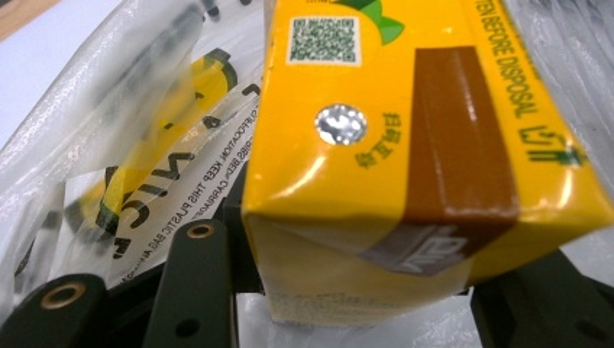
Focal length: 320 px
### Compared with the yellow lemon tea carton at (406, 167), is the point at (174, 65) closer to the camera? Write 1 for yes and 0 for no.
0

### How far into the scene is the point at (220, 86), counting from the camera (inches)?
6.3 in.

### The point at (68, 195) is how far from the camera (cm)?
11.1 cm.

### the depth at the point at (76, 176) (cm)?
11.4 cm.

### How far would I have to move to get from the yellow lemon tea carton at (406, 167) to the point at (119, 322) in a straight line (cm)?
6.6 cm.

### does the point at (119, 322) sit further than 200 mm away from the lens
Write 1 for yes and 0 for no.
0

